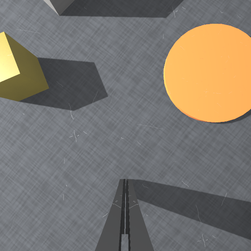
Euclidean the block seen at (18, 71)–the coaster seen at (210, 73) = 154mm
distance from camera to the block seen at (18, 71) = 92mm
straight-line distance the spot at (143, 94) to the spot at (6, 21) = 154mm
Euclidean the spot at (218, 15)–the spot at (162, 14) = 52mm
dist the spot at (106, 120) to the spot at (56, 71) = 69mm
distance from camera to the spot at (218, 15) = 122mm
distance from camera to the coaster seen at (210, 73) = 116mm
